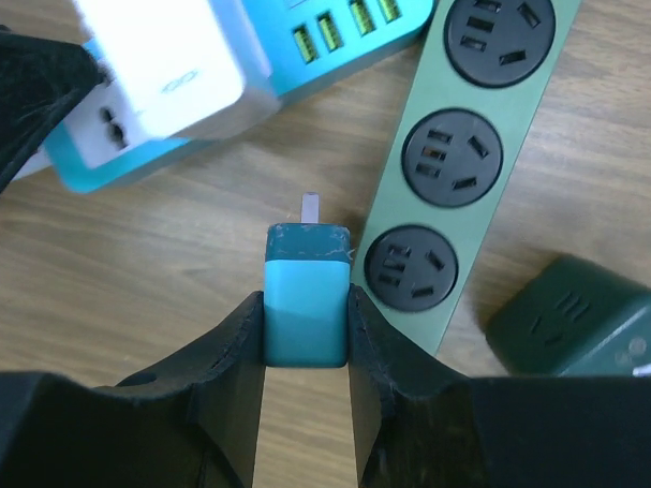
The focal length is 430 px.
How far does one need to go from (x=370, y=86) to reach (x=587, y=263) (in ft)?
0.380

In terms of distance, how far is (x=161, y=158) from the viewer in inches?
6.57

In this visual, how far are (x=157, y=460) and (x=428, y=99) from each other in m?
0.140

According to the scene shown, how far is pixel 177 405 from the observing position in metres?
0.048

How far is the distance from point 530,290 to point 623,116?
0.265 feet

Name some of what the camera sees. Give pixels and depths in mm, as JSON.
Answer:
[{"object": "dark green adapter", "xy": [579, 321], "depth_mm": 149}, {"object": "green power strip", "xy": [465, 144], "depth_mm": 152}, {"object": "teal plug", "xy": [307, 301], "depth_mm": 129}, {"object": "teal power strip", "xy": [331, 31], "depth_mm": 150}]

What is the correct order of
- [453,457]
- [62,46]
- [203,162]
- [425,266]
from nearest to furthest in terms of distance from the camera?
[453,457], [62,46], [425,266], [203,162]

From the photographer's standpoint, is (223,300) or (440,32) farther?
(223,300)

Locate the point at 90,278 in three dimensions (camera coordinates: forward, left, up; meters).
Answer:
(0.211, 0.118, -0.017)

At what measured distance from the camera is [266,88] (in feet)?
0.427

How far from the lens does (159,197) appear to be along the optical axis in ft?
0.649

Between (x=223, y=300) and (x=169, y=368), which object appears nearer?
(x=169, y=368)

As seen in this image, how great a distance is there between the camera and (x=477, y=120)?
150mm

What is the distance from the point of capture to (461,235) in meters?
0.162

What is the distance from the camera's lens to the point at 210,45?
0.098m

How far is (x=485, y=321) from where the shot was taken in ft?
0.657

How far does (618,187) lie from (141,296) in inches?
8.90

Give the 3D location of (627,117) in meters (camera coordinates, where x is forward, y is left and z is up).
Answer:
(0.173, -0.125, 0.052)
